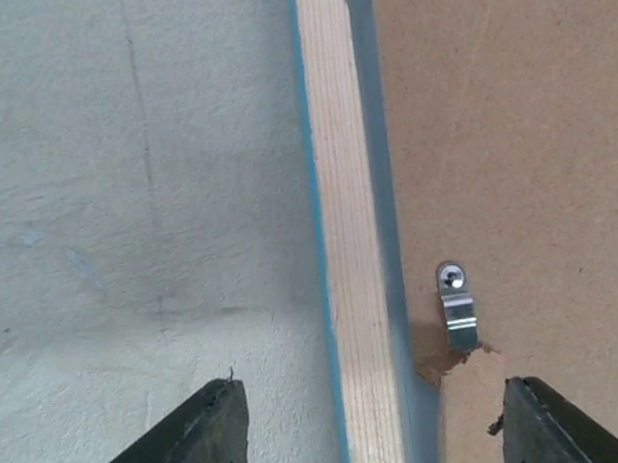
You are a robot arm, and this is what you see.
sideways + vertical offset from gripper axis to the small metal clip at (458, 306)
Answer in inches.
Right 1.0 in; down 0.8 in.

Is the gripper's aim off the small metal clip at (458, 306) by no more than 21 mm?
No.

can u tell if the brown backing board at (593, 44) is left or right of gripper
Right.

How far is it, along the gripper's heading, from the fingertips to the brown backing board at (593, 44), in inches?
About 4.7 in.

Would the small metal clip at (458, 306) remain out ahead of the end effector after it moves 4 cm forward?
Yes.

